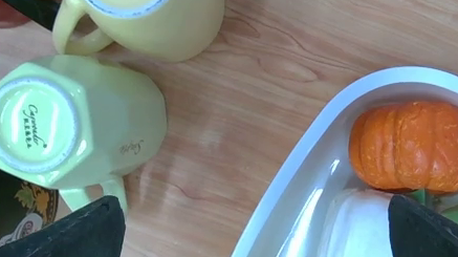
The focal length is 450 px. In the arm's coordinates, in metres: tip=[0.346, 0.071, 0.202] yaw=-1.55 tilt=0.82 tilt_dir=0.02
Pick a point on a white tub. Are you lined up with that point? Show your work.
White tub: at (278, 217)
Going straight down, the gripper lands at: (253, 161)
Error right in the image ≈ 0.016 m
Error up in the image ≈ -0.030 m
Image right, in the arm's axes = (cos(yaw), sin(yaw)) = (cos(-1.55), sin(-1.55)) = (0.021, -1.000)
Image up, in the arm's axes = (-sin(yaw), cos(yaw)) = (1.000, 0.021)
Move = error right · image right + error up · image up = 0.016 · (0.021, -1.000) + (-0.030) · (1.000, 0.021) = (-0.030, -0.017) m
Target = tip + move = (0.346, 0.071) + (-0.030, -0.017) = (0.316, 0.054) m
Length of the move = √((-0.030)² + (-0.017)²) = 0.034 m
Lined up (within 0.02 m)? 0.034 ≥ 0.02, so no
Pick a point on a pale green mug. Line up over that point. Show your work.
Pale green mug: at (68, 123)
Going straight down, the gripper lands at: (253, 161)
Error right in the image ≈ -0.089 m
Error up in the image ≈ 0.029 m
Image right, in the arm's axes = (cos(yaw), sin(yaw)) = (cos(-1.55), sin(-1.55)) = (0.021, -1.000)
Image up, in the arm's axes = (-sin(yaw), cos(yaw)) = (1.000, 0.021)
Move = error right · image right + error up · image up = -0.089 · (0.021, -1.000) + 0.029 · (1.000, 0.021) = (0.027, 0.090) m
Target = tip + move = (0.346, 0.071) + (0.027, 0.090) = (0.373, 0.161) m
Length of the move = √(0.027² + 0.090²) = 0.094 m
Lined up before moving (within 0.02 m)? 0.094 ≥ 0.02, so no
